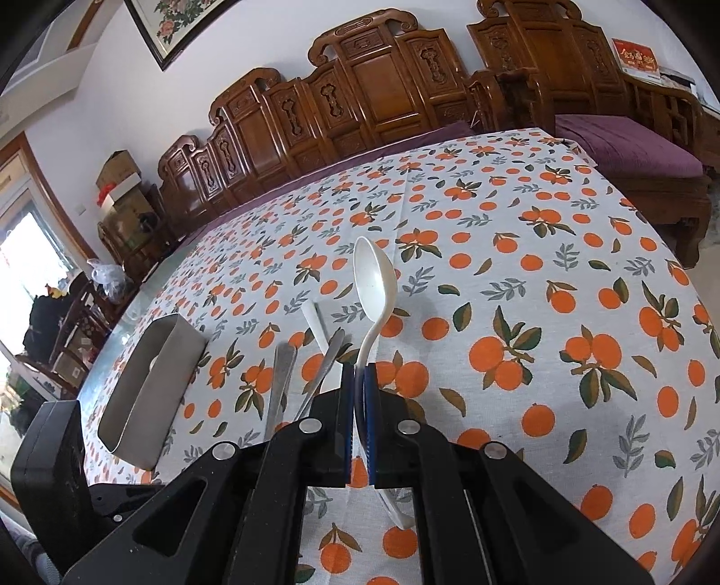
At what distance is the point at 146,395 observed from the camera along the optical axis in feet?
0.756

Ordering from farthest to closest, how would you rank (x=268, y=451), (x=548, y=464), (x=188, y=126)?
(x=188, y=126), (x=548, y=464), (x=268, y=451)

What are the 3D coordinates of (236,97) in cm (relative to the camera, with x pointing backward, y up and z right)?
(-107.8, 111.2, -65.6)

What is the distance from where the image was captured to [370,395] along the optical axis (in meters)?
0.097

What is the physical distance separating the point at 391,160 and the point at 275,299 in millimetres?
398

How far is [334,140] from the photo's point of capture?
1129 mm

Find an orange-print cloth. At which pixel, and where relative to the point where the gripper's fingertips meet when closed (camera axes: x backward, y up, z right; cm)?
(540,315), offset (-4.1, 2.8, 13.1)

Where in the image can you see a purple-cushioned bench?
(630,144)

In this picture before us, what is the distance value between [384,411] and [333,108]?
1.337 meters

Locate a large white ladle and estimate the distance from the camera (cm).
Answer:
[374, 279], 16.4 cm

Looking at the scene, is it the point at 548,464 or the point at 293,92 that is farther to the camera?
the point at 293,92

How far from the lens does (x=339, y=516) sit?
134 mm

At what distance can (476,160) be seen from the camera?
38.1cm

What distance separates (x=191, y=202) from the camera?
1.611m

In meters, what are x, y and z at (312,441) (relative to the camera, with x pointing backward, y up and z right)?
(-0.074, -0.041, -0.013)

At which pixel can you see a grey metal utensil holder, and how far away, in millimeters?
(149, 387), 238 millimeters

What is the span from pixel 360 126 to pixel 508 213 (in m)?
1.069

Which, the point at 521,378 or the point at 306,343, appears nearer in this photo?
the point at 521,378

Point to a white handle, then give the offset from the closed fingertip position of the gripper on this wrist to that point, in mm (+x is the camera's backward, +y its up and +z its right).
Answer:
(315, 324), offset (-126, 17, -41)

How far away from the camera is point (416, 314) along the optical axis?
0.730ft

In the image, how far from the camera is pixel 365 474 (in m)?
0.149

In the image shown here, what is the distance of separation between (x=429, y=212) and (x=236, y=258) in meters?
0.371
